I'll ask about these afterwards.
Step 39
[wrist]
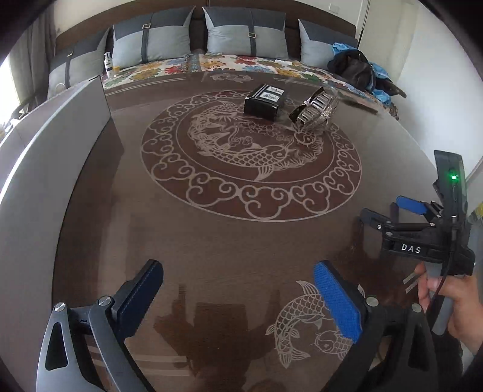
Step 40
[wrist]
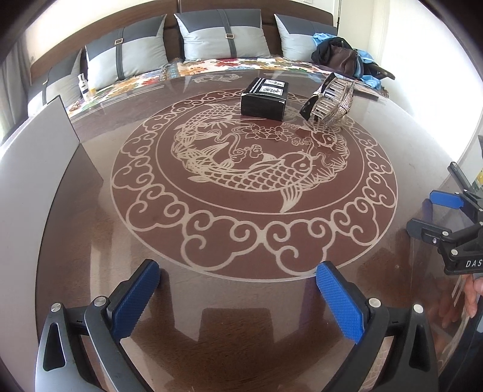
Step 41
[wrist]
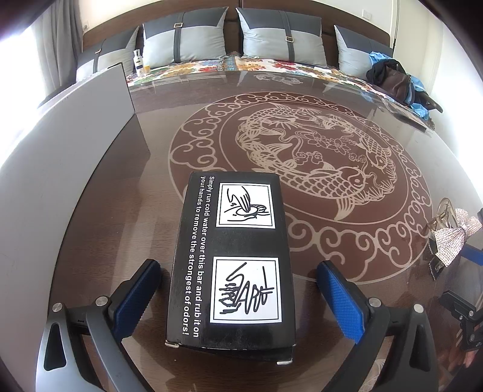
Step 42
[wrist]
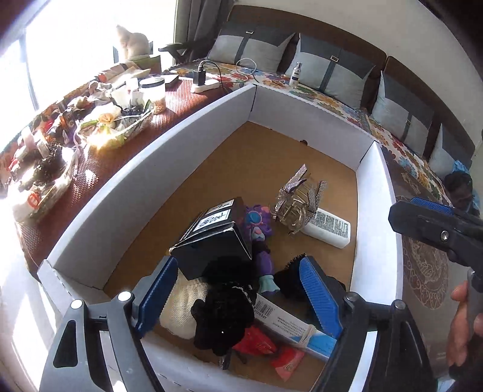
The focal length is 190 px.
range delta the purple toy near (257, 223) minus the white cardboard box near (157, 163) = 0.042 metres
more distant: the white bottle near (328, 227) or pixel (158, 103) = Pixel (158, 103)
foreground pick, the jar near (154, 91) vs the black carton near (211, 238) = The black carton
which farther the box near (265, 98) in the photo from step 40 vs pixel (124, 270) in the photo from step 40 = The box near (265, 98) in the photo from step 40
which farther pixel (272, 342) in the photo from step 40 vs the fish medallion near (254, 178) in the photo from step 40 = The fish medallion near (254, 178) in the photo from step 40
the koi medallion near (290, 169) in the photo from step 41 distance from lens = 0.167 metres
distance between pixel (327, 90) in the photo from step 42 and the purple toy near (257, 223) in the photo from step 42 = 1.211 metres
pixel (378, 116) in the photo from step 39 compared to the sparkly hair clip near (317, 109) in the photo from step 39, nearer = The sparkly hair clip near (317, 109) in the photo from step 39
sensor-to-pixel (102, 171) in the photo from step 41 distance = 0.174 metres
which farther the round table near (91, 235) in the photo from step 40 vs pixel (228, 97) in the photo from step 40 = Pixel (228, 97) in the photo from step 40
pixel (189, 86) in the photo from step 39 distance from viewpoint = 0.365 metres
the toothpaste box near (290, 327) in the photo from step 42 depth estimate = 0.147 metres
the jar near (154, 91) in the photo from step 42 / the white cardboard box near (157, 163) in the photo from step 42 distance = 0.444 metres
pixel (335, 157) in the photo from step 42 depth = 0.379 metres
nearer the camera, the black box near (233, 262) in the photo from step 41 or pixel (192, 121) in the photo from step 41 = The black box near (233, 262) in the photo from step 41
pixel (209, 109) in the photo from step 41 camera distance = 0.244 metres
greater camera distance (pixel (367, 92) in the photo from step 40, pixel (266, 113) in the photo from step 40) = Pixel (367, 92) in the photo from step 40
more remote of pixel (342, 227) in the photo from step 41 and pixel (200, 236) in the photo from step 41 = Pixel (342, 227) in the photo from step 41
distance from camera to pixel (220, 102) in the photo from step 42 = 0.262 metres
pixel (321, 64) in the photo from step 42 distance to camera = 0.845 metres
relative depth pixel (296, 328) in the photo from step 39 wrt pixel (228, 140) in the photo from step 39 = -0.121 metres
